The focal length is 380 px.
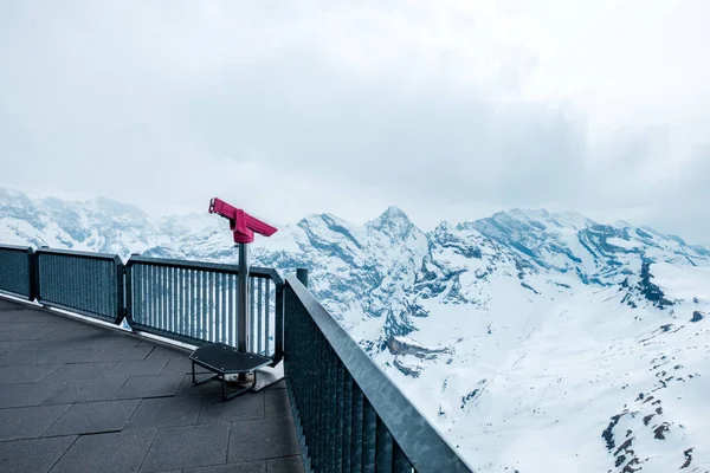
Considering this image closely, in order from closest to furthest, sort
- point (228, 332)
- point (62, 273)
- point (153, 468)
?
1. point (153, 468)
2. point (228, 332)
3. point (62, 273)

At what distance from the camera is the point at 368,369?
127 cm

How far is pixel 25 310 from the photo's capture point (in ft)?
23.4

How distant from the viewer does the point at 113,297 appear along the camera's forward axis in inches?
234

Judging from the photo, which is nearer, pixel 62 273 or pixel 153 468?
pixel 153 468

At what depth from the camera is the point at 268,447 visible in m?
2.99

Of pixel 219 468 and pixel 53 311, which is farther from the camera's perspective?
pixel 53 311

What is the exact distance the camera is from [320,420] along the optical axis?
6.92 feet

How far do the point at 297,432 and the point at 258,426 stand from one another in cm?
47

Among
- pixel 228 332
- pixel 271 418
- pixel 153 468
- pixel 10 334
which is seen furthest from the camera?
pixel 10 334

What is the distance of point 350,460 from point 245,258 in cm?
314

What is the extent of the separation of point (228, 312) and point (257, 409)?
1.39 metres

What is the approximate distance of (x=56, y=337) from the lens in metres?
5.53

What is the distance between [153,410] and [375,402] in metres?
3.26

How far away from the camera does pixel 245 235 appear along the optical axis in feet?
13.5

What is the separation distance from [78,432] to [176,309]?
2.14 m

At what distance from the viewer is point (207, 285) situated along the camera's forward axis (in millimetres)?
4863

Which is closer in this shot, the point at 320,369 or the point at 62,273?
the point at 320,369

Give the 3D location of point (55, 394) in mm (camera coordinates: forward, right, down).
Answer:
(3746, -2945, 1551)

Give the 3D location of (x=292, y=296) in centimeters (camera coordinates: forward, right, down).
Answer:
(330, -54, 52)

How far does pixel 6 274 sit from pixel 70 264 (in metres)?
3.09

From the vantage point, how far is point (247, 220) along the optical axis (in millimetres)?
4152

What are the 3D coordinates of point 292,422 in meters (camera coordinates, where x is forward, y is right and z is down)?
(3.36, -0.55, 1.64)
